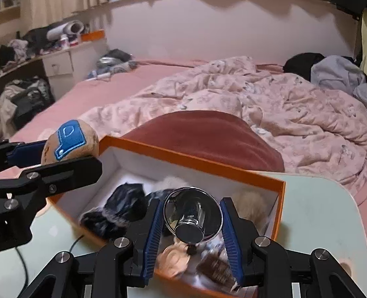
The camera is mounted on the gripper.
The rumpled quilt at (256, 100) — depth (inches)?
Around 29.4 in
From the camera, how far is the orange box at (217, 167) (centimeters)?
Around 22.2 cm
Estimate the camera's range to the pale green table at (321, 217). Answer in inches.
Around 8.5 in
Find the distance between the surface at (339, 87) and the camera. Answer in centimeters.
Around 74.7 cm
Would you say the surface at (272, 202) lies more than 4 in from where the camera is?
Yes
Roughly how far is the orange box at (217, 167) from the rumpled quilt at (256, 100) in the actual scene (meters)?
Around 0.620 m
